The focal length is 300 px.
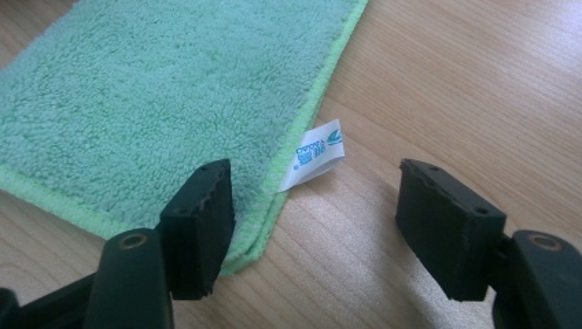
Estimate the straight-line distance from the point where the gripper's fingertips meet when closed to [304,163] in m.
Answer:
0.008

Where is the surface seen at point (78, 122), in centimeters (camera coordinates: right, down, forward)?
(-7.7, -1.5, 10.8)

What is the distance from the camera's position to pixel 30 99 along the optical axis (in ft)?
0.372

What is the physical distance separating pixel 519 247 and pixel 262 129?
3.06 inches

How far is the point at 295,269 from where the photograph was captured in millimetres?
102

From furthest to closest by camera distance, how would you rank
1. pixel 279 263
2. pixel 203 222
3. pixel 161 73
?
pixel 161 73 > pixel 279 263 > pixel 203 222

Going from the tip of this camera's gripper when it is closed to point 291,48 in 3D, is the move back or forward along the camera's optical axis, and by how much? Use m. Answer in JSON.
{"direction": "forward", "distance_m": 0.025}

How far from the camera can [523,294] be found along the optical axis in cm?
5.4

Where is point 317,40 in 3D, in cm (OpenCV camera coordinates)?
(1.3, -5.8, 14.0)

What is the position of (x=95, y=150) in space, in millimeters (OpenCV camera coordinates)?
(-67, -5, 102)

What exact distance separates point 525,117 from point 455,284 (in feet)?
0.314

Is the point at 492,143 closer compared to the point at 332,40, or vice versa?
the point at 492,143

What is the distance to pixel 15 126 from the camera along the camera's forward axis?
0.105 m

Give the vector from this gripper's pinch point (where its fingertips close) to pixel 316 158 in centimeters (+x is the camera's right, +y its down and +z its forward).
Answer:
(0.1, -0.9, 0.0)

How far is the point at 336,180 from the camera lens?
115 millimetres

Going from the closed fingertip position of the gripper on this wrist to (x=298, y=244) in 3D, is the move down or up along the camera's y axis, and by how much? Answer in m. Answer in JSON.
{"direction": "down", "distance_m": 0.022}

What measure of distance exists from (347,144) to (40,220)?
12.1 centimetres

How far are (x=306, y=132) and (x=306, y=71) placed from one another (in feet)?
0.136

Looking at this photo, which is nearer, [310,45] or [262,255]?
[262,255]

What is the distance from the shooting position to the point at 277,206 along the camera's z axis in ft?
0.362

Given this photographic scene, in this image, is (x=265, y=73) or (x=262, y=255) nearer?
(x=262, y=255)

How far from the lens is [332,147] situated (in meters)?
0.111

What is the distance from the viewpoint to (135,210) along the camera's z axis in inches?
3.70

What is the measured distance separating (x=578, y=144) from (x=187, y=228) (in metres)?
0.150

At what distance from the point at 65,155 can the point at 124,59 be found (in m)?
0.050

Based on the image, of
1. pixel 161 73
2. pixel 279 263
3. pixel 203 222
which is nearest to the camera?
pixel 203 222

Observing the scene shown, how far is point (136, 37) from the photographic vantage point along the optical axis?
0.445ft
